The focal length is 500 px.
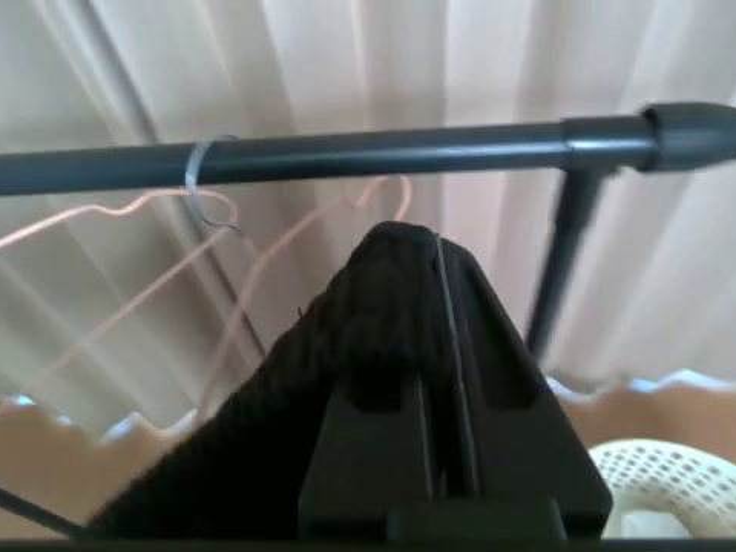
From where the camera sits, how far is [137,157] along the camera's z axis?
0.799 ft

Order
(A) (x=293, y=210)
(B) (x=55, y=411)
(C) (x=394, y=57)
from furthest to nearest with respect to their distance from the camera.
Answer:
(B) (x=55, y=411), (A) (x=293, y=210), (C) (x=394, y=57)

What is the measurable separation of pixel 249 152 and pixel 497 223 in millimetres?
692

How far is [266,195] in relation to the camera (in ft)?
2.636

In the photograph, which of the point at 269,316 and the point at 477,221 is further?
the point at 269,316

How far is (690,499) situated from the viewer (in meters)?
1.063

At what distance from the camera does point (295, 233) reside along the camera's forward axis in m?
0.840

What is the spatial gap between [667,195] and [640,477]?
669mm

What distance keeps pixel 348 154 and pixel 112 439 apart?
60.93 inches

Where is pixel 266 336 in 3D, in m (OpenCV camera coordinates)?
(-0.213, 0.128, 1.061)

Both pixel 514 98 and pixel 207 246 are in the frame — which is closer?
pixel 514 98

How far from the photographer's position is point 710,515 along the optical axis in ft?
3.401

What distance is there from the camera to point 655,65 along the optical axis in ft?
2.064

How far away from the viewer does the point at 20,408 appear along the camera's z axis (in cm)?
154.0

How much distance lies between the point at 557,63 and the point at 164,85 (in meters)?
0.510

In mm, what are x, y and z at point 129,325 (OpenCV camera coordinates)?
(-498, 105, 1059)

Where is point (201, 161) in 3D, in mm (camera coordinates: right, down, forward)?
(-78, -54, 239)

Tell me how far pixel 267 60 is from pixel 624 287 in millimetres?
809

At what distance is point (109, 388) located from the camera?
1.277 meters

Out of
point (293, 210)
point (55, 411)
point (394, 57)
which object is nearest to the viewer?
point (394, 57)

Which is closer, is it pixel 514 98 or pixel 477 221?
pixel 514 98

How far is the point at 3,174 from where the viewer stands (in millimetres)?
255

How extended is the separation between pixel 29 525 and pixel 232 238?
1089 millimetres
